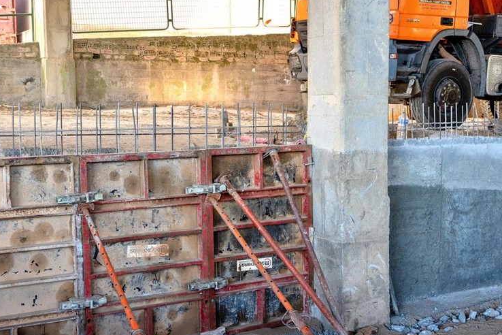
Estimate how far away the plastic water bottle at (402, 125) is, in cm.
875.0
